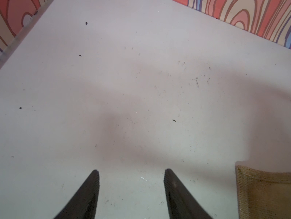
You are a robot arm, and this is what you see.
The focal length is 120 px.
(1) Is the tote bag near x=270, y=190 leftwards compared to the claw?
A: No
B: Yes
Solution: A
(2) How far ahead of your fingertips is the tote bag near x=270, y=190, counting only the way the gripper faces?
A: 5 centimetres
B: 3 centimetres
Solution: A
